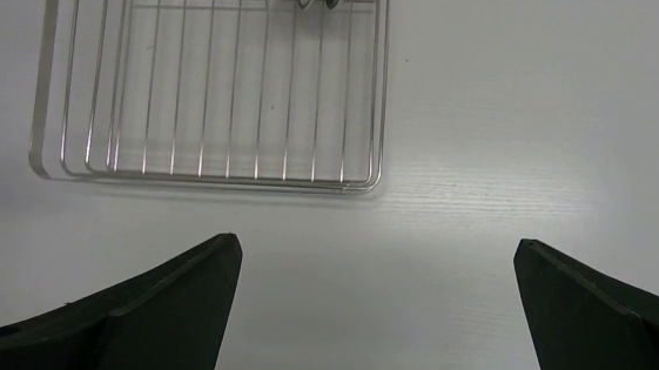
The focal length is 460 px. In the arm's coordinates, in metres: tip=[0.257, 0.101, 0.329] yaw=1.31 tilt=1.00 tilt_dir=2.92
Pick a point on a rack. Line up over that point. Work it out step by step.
Rack: at (187, 72)
Going straight down, the gripper lands at: (398, 246)
Error right in the picture ≈ -0.231 m
Error up in the picture ≈ 0.193 m
Picture right, in the arm's axes = (cos(yaw), sin(yaw)) = (cos(1.31), sin(1.31)) = (0.258, 0.966)
Picture up, in the arm's axes = (-sin(yaw), cos(yaw)) = (-0.966, 0.258)
Move = error right × picture right + error up × picture up = -0.231 × (0.258, 0.966) + 0.193 × (-0.966, 0.258) = (-0.246, -0.173) m
New position = tip + move = (0.257, 0.101) + (-0.246, -0.173) = (0.011, -0.072) m
Length of the move = √((-0.246)² + (-0.173)²) = 0.301 m
Lined up already (within 0.02 m)? 0.301 ≥ 0.02, so no
